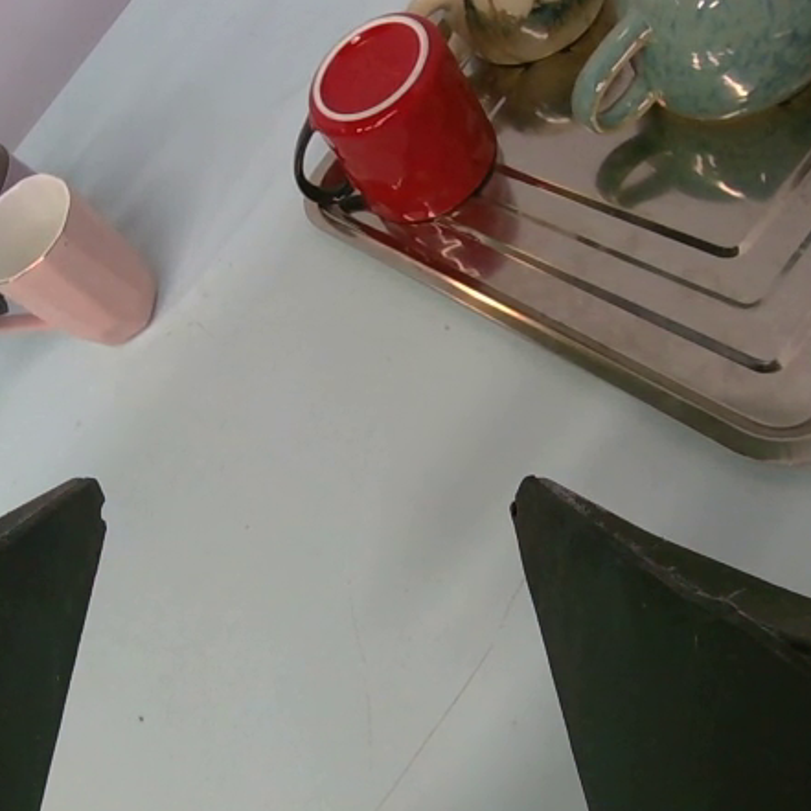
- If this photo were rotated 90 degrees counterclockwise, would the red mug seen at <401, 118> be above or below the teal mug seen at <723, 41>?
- below
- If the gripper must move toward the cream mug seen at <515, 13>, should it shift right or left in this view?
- right
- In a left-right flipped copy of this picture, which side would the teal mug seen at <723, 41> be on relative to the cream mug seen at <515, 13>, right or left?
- left
